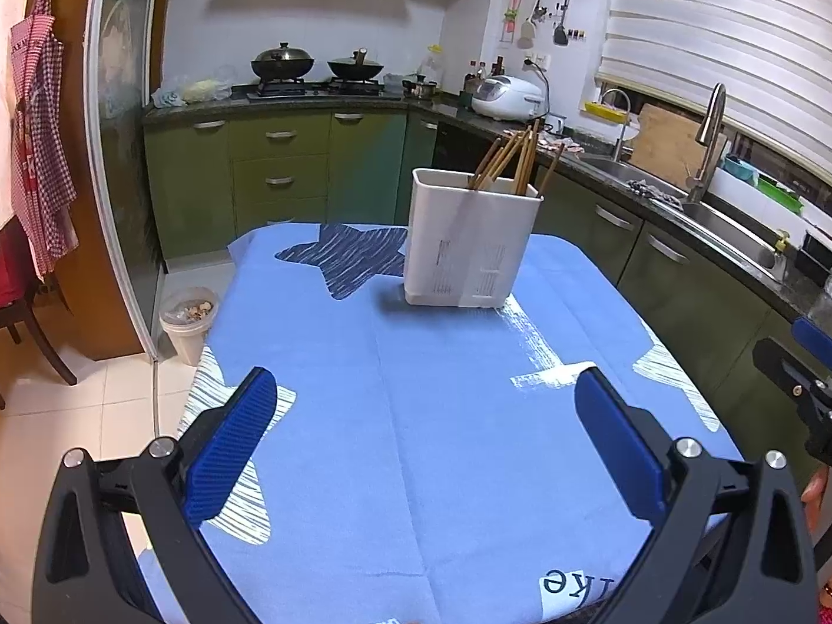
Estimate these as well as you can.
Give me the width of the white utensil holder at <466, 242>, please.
About 13.8 cm, judging by the image.
